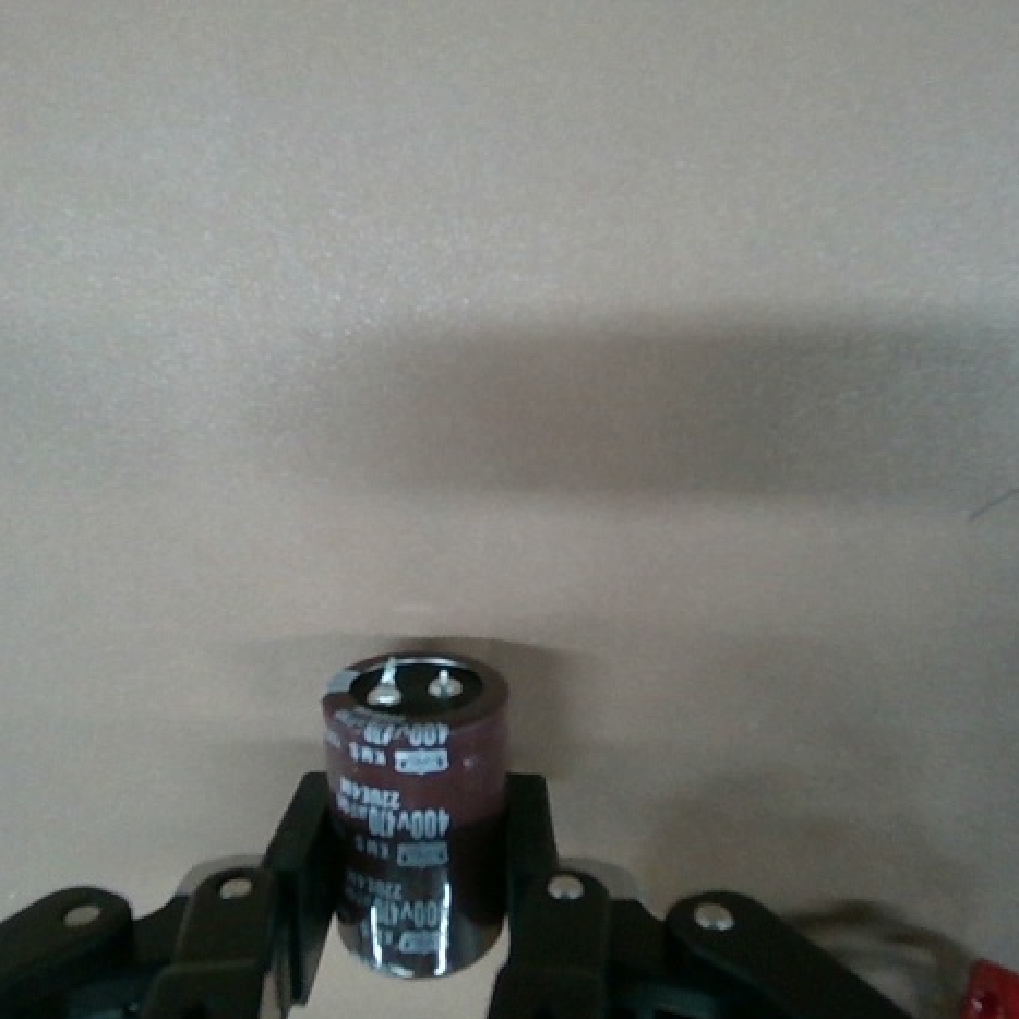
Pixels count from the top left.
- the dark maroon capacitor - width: 27mm
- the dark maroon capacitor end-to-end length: 51mm
